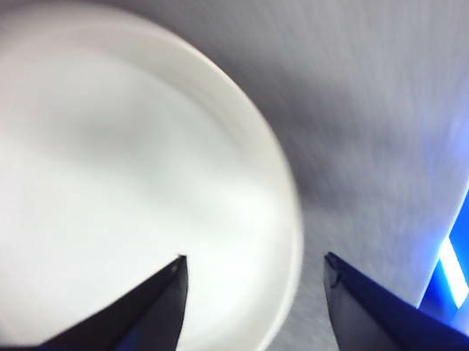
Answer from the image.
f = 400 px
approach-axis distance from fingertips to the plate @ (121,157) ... 0.089 m.
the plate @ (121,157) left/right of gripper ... Left.
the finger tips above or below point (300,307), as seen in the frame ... Above.
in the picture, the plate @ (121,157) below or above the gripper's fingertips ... Above.
